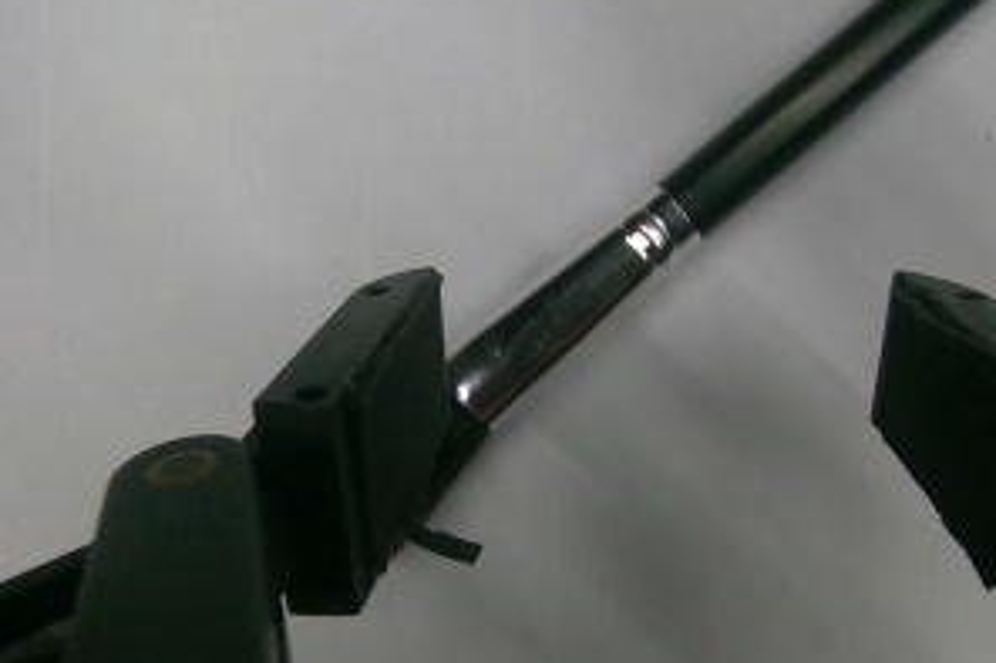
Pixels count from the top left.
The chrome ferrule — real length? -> 46 mm.
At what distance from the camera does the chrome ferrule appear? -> 115 mm.
